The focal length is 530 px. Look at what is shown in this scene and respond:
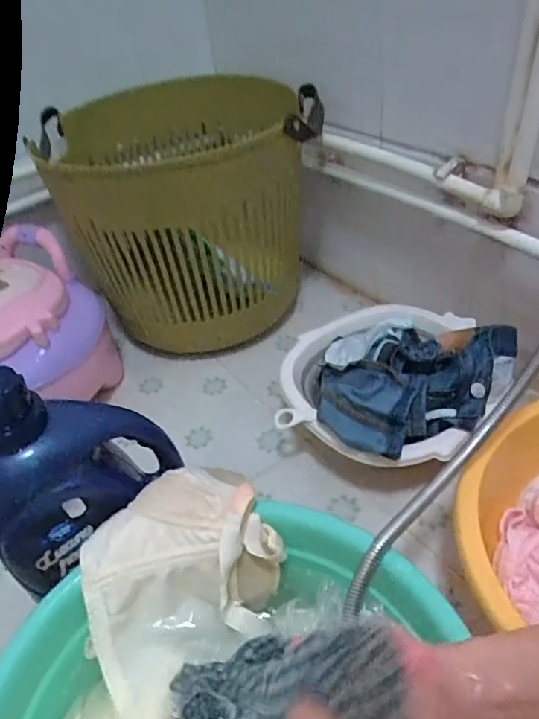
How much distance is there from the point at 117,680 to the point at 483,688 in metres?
0.306

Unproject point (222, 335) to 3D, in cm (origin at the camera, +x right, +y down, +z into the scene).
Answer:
(-7.4, -3.8, 84.9)

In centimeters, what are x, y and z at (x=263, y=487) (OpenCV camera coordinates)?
(-0.8, 17.0, 71.0)

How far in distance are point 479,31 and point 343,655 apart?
580 mm

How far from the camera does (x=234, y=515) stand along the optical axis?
473mm

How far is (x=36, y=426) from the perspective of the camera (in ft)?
1.572

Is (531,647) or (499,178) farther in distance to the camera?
(499,178)

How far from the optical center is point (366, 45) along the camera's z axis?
69.1cm

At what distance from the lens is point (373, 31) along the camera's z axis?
66.5 centimetres

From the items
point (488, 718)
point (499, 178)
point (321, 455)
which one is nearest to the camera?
point (488, 718)

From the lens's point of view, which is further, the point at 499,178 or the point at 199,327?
the point at 199,327

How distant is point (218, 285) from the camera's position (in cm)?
79.9

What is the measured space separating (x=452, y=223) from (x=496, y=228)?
0.244ft

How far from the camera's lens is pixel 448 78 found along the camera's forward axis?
654 mm

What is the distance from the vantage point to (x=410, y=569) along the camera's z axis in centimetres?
43.6

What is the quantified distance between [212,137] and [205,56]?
16.0 cm

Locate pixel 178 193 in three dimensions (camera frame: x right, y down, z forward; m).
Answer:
(-0.117, -0.214, 0.688)

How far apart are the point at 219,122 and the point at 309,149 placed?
19.0 centimetres

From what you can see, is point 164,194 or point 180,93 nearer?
point 164,194

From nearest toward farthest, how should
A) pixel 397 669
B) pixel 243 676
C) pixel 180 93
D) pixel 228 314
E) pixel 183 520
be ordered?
pixel 397 669, pixel 243 676, pixel 183 520, pixel 228 314, pixel 180 93

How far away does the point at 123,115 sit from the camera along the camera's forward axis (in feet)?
3.030

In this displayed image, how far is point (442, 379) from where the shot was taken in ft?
1.988

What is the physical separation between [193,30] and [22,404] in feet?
2.715
